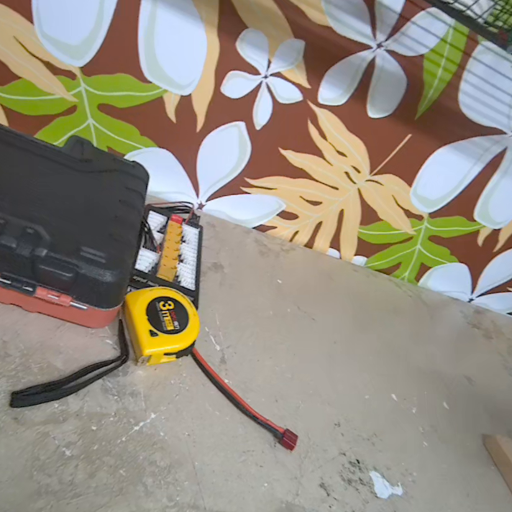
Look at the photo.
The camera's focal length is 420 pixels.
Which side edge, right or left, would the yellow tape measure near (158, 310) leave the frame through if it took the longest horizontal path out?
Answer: right
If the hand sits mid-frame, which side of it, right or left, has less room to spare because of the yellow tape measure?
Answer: left
